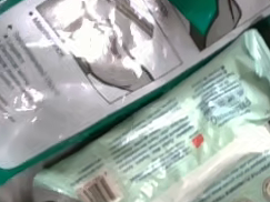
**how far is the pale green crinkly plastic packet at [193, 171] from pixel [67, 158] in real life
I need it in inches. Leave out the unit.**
2.5

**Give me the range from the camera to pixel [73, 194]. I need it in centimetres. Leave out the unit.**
18.8

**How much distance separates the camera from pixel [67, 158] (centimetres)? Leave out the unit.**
18.8

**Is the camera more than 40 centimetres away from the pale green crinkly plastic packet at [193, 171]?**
no

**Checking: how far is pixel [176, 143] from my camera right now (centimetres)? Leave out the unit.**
16.4

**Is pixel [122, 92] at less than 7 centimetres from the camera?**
no

